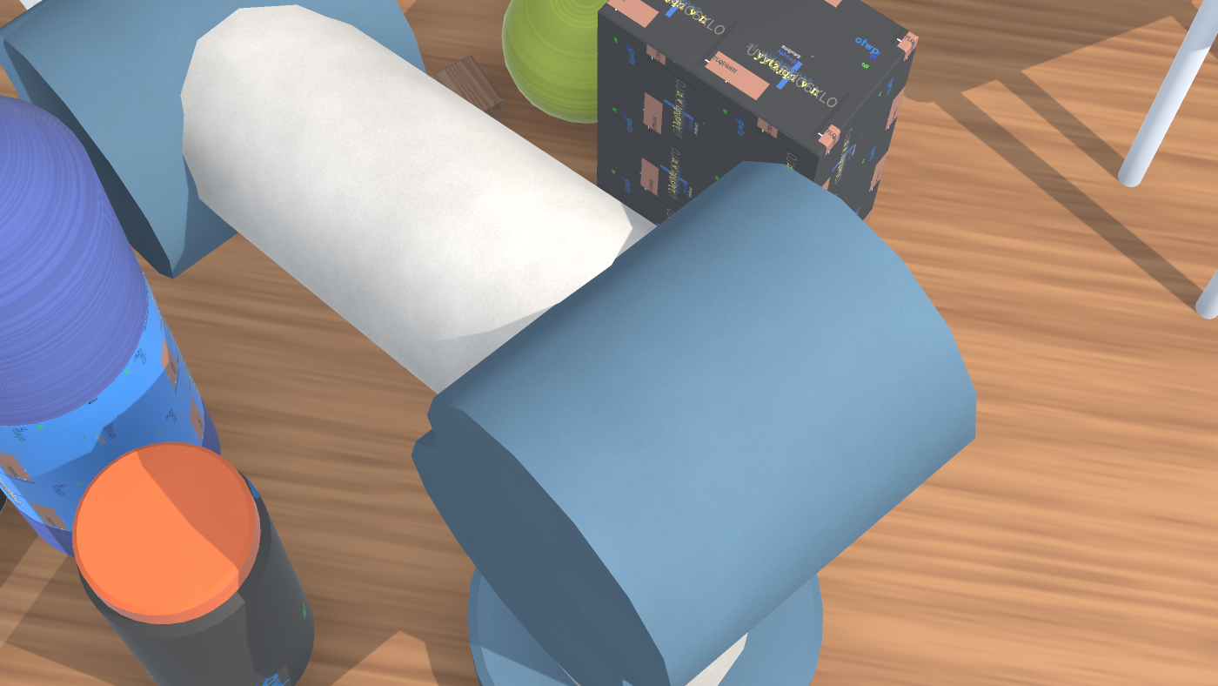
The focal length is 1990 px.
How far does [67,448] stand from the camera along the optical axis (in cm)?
72.1

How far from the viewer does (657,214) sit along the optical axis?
34.27 inches

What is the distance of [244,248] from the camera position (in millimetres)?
898

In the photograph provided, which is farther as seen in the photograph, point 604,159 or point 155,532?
point 604,159

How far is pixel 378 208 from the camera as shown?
0.619 meters

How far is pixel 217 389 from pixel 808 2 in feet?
1.013

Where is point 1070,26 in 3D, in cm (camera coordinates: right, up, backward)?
(22.0, 15.1, -94.9)

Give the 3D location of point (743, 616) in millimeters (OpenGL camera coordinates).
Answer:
(37, -75, -548)

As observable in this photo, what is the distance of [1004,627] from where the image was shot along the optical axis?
828mm

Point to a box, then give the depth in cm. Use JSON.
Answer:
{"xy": [745, 96], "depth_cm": 74.7}

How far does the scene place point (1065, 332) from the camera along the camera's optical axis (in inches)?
34.78

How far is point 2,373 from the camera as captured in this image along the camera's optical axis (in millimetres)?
656

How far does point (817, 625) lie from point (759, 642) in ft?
0.080

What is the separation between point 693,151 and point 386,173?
20.8 cm

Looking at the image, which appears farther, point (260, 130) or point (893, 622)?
point (893, 622)

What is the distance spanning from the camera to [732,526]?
52.8cm

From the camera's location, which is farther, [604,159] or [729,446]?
[604,159]

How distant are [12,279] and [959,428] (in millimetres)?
294
